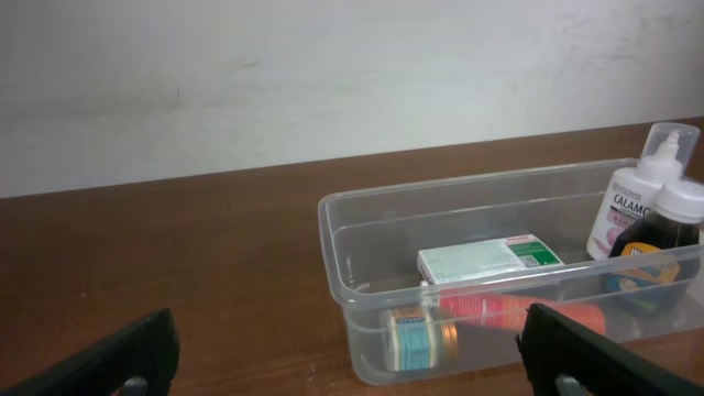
Measured from the camera, the white cap @ (680, 197) is 25.4cm away.
To be in line with the white cap @ (680, 197), the fingertips should slide 23.6cm to the right.
